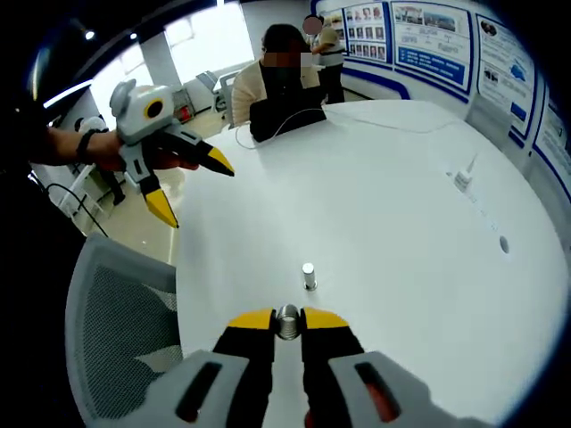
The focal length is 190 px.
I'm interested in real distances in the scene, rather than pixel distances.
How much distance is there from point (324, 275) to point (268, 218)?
0.132 metres

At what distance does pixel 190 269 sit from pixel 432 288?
0.362 meters

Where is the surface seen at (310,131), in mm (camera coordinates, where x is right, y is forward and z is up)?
(61, 470, 244)

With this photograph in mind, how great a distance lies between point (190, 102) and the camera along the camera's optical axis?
3.067m

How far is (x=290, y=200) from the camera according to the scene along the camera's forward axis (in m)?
0.322

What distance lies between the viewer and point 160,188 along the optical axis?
17.0 cm

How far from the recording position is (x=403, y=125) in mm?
455

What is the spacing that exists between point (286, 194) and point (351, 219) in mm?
121

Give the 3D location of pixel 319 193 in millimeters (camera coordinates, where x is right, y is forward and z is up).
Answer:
(54, 321, 47)

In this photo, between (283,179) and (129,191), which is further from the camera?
(129,191)

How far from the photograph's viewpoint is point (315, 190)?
328mm

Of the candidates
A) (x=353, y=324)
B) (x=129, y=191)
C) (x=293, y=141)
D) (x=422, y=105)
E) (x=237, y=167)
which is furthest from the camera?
(x=129, y=191)

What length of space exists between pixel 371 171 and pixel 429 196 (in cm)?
12.8

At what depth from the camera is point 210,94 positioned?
3132 mm

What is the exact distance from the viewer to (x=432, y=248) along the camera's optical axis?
223 mm

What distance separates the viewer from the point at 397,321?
6.98 inches

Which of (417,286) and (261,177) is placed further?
(261,177)

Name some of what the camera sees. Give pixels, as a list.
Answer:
- grey mesh chair (125, 312)
